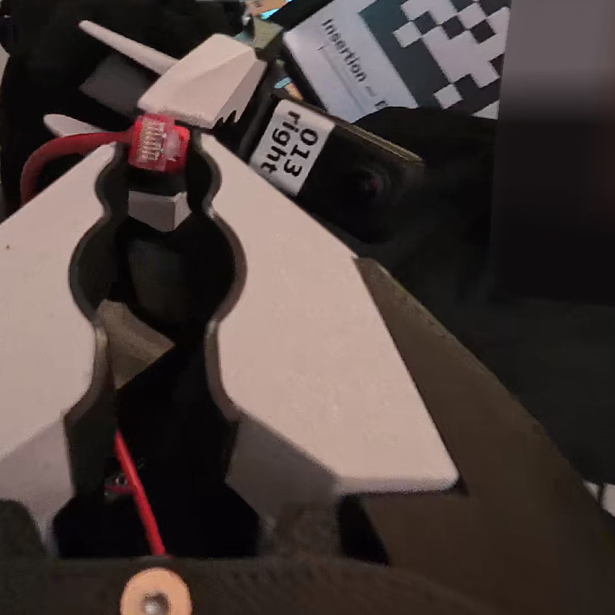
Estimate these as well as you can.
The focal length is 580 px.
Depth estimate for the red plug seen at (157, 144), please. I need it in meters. 0.125 meters
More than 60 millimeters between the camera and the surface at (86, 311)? yes
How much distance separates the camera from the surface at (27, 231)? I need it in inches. 3.6 inches
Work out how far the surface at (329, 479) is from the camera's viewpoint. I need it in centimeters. 7.0 centimeters
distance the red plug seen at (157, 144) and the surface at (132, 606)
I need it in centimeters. 9.7 centimeters
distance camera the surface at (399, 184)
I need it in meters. 0.267 meters
